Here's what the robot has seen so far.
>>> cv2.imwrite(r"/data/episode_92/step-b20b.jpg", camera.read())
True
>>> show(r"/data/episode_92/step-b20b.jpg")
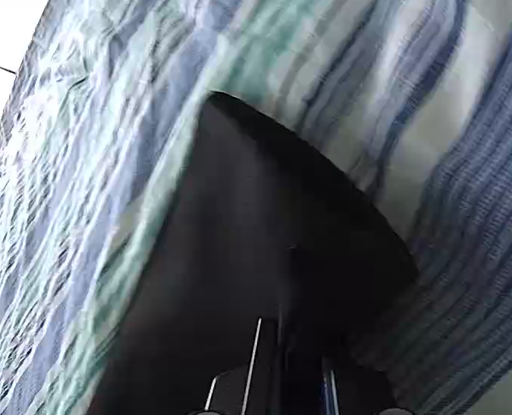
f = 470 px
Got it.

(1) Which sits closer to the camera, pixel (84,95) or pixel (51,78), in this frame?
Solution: pixel (84,95)
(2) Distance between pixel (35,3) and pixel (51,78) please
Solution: about 1.678 metres
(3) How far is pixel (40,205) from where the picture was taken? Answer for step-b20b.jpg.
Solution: about 0.551 metres
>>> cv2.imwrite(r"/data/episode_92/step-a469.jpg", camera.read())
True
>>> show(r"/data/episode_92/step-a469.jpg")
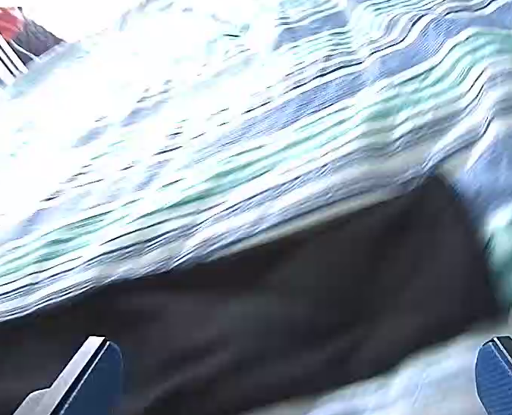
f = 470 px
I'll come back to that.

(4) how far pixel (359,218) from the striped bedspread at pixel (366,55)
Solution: about 0.242 metres
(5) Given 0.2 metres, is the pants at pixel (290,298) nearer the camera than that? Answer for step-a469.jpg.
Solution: no
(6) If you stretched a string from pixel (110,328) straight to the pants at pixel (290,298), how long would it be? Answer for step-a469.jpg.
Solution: about 0.166 metres
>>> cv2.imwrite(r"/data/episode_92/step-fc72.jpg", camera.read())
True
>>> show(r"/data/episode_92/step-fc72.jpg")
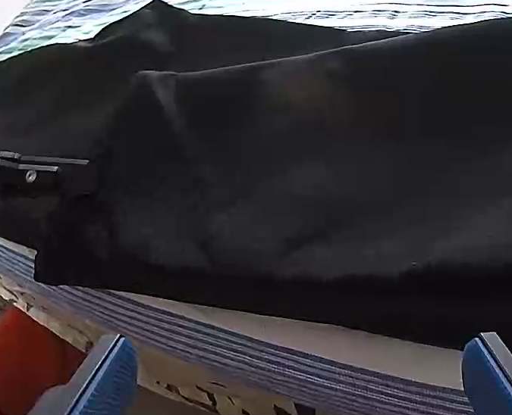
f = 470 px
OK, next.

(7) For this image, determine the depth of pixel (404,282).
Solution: about 0.157 metres
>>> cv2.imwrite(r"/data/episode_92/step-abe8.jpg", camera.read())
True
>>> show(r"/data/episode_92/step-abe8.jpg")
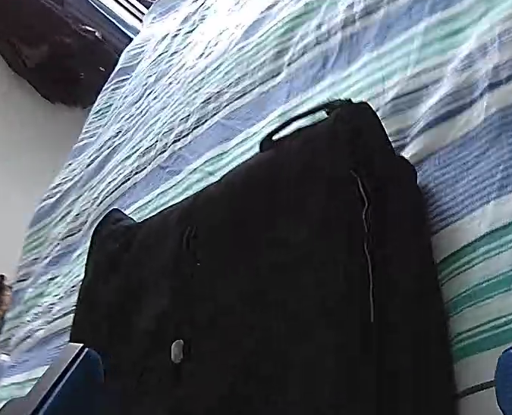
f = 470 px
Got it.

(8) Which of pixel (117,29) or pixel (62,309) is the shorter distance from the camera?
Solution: pixel (62,309)
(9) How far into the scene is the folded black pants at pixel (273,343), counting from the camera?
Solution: about 0.199 metres
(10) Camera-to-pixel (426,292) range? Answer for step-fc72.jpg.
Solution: about 0.153 metres
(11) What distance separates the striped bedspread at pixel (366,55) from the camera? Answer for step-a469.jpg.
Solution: about 0.473 metres
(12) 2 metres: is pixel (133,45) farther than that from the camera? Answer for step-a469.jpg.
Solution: no
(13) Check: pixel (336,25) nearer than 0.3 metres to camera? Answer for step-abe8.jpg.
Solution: no
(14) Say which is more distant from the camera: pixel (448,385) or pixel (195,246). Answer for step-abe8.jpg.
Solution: pixel (195,246)
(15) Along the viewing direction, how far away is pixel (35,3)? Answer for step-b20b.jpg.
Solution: about 2.034 metres
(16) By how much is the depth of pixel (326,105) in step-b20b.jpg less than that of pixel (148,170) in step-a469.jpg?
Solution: 0.386 metres
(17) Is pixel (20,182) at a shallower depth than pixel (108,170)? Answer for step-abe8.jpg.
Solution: no
